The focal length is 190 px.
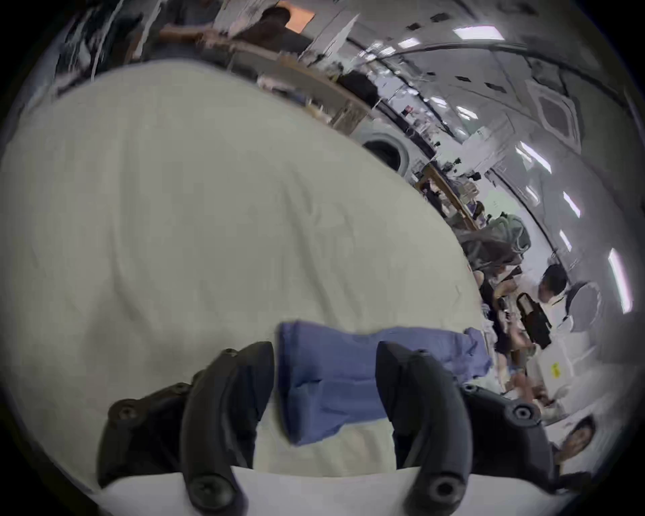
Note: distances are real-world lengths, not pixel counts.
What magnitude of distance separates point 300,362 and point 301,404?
37mm

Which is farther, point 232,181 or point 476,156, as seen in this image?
point 476,156

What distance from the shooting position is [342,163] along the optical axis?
0.471m

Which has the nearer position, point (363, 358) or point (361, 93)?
point (363, 358)

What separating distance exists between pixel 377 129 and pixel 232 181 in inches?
45.69

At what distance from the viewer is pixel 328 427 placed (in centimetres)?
12.1

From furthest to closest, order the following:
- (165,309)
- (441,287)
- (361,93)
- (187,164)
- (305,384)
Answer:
1. (361,93)
2. (441,287)
3. (187,164)
4. (305,384)
5. (165,309)

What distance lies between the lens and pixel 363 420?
5.75 inches

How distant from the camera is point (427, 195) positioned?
12.976 feet

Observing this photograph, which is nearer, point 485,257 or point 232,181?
point 232,181

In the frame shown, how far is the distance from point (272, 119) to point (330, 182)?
247 millimetres

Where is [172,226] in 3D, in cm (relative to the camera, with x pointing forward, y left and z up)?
(13.7, 13.6, 2.9)

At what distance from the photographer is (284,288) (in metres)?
0.181

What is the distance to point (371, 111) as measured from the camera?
2.972 feet

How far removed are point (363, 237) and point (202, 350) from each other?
28.0cm

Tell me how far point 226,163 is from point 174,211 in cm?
11.0

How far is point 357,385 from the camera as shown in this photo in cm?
16.2

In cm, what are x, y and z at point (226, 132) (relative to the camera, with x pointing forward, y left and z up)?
(24.9, 16.1, 21.2)

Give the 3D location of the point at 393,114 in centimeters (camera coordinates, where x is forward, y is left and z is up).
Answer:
(90.5, -43.4, 88.7)

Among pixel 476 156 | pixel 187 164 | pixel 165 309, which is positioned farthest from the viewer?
pixel 476 156

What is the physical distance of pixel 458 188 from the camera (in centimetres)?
138.6

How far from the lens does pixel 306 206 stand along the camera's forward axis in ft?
0.881

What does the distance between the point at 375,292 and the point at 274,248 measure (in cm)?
15.3
